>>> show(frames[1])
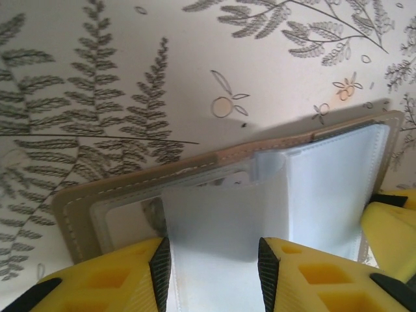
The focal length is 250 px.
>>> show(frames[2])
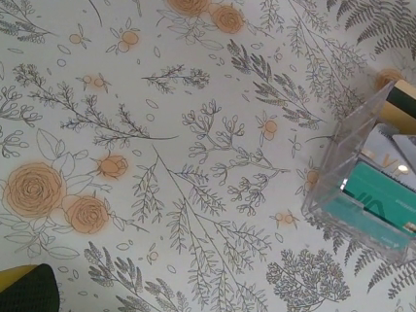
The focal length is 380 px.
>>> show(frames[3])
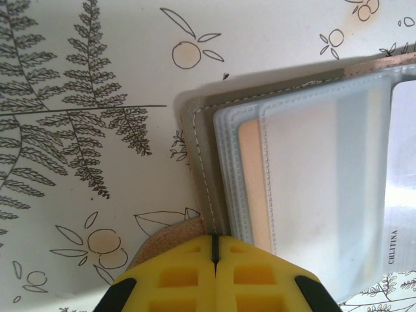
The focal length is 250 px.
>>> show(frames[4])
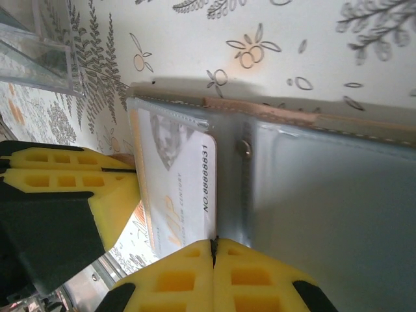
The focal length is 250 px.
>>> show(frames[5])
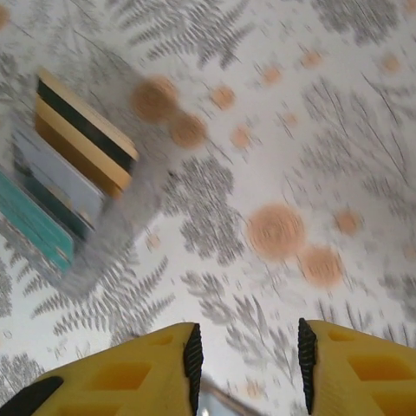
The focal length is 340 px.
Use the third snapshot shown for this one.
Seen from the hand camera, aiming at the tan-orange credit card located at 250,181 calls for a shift up.
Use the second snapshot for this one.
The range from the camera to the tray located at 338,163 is 12 inches.
